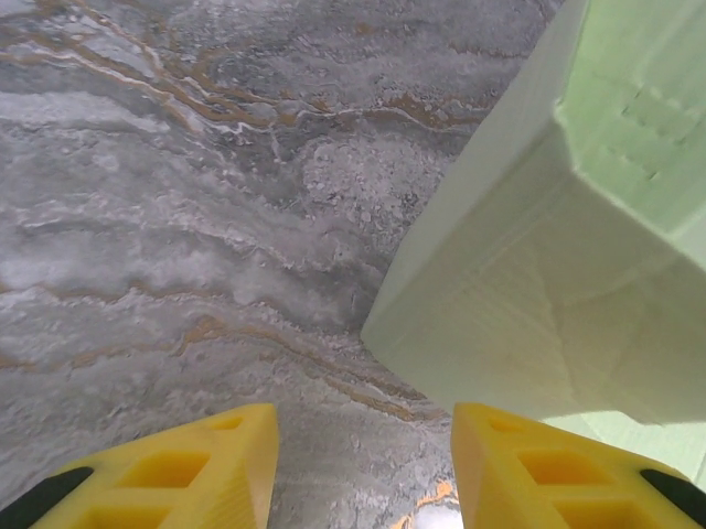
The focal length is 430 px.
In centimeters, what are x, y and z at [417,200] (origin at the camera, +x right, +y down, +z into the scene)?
(2.2, -2.5, 16.4)

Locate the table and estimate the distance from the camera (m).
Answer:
(167, 222), 0.126 m

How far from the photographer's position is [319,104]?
0.529 ft

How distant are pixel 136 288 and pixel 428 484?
0.335 feet

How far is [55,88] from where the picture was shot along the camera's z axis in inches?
4.98

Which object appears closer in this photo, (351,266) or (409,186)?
(351,266)

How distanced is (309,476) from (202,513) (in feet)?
0.227

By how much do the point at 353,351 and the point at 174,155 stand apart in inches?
3.23

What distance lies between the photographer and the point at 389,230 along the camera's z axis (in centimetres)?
15.5

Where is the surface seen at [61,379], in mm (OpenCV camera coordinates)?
(-72, 28, 104)

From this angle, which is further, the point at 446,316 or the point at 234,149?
the point at 234,149

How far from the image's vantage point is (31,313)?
0.106 m

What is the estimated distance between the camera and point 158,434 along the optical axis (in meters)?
0.074

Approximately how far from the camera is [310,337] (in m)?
0.131

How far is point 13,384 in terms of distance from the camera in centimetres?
10.1

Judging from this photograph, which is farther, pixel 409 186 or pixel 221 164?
pixel 409 186

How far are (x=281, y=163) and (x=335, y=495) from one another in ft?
0.341

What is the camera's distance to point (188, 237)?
0.127m
